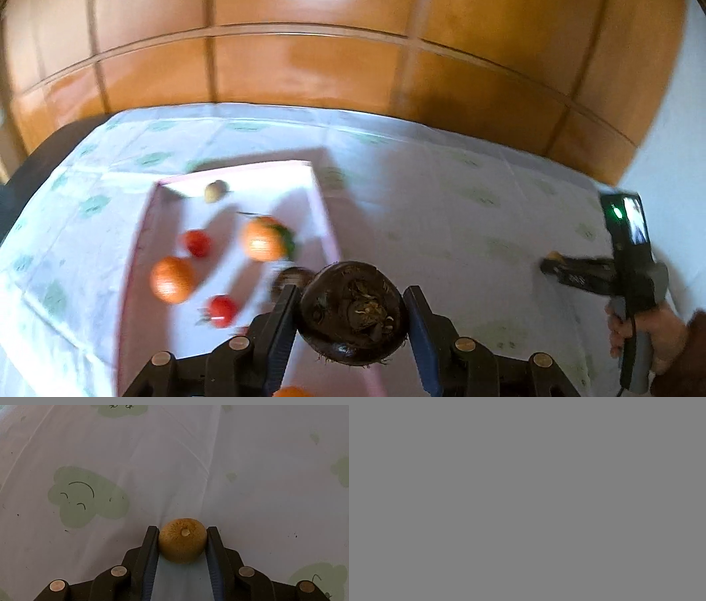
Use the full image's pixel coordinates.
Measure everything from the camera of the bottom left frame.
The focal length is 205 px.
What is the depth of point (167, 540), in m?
0.104
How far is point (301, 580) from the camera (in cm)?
10.7
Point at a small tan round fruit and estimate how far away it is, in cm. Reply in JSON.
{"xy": [182, 544], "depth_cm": 10.2}
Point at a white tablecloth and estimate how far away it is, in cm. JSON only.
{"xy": [219, 432], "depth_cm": 16.1}
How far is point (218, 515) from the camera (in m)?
0.129
